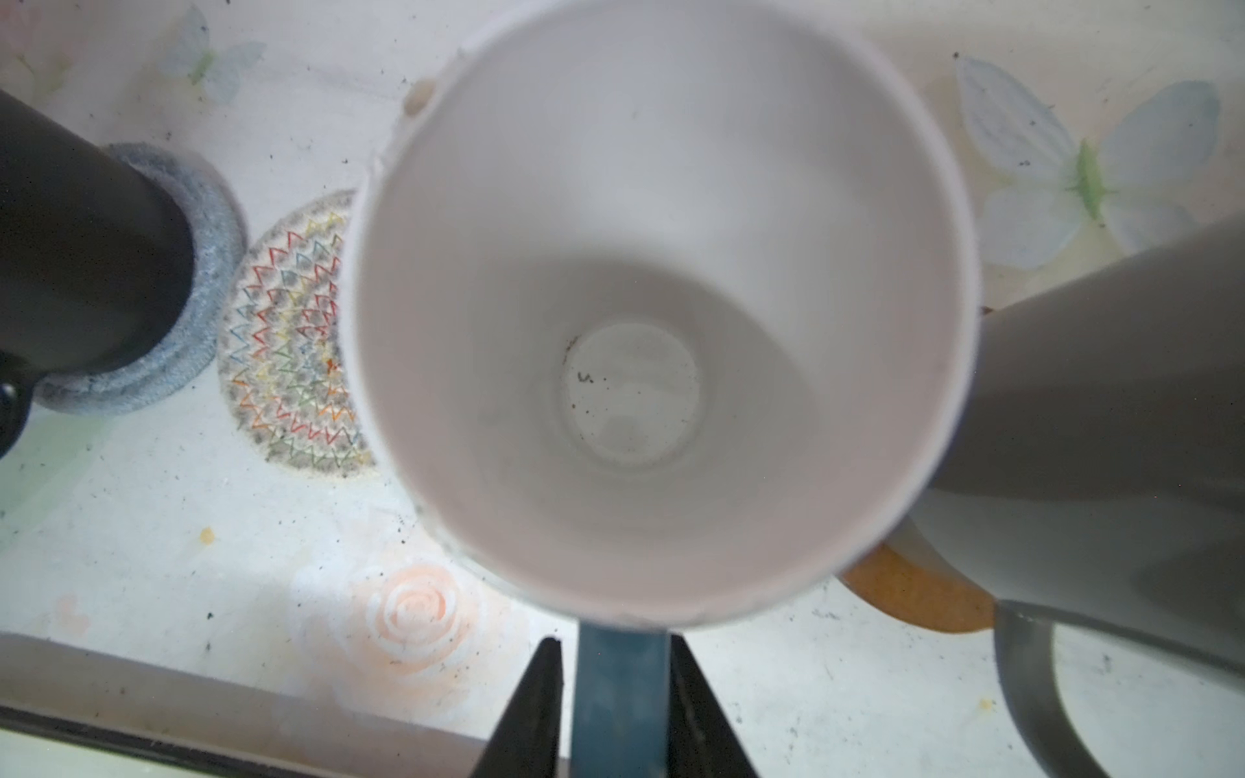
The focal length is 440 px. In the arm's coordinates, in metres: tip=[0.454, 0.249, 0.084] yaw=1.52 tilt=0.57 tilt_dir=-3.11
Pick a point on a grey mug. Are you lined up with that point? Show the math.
Grey mug: at (1105, 404)
Spot straight below the gripper: (604, 661)
Error right in the picture ≈ 0.085 m
Error up in the picture ≈ 0.049 m
Picture right, in the arm's axes = (cos(yaw), sin(yaw)) = (cos(1.52), sin(1.52)) = (0.051, 0.999)
Picture up, in the arm's axes = (-sin(yaw), cos(yaw)) = (-0.999, 0.051)
Move = error right × picture right + error up × picture up = 0.085 × (0.051, 0.999) + 0.049 × (-0.999, 0.051) = (-0.045, 0.087) m
Goal = tip + move = (0.454, 0.249) + (-0.045, 0.087) = (0.409, 0.336) m
Length of the move = √((-0.045)² + 0.087²) = 0.098 m
Lined up (within 0.02 m)? 0.098 ≥ 0.02, so no
